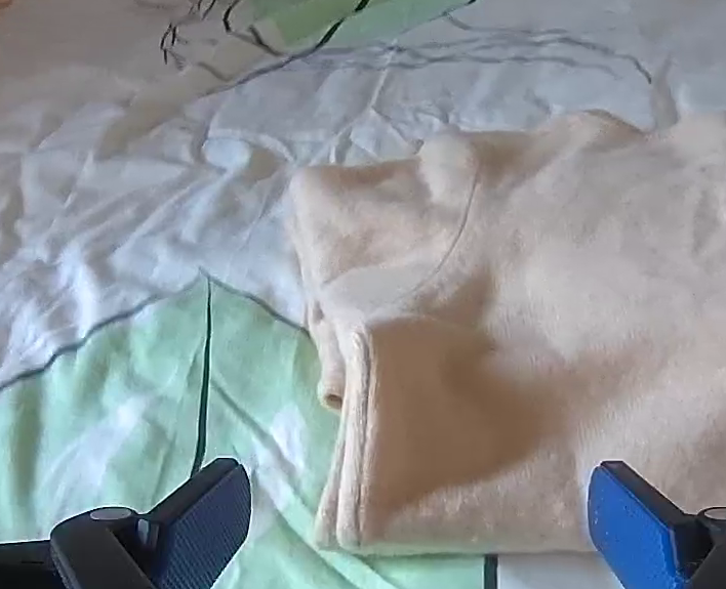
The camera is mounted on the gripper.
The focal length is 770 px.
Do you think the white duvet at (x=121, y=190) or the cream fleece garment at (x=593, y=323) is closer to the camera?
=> The cream fleece garment
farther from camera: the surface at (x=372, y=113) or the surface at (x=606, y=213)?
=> The surface at (x=372, y=113)
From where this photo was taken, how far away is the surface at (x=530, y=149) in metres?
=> 0.349m
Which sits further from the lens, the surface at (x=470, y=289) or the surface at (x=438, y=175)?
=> The surface at (x=438, y=175)
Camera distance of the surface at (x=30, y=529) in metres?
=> 0.252m
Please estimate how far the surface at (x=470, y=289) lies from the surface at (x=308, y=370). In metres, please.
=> 0.069m
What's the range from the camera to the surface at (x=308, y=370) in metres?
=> 0.288m
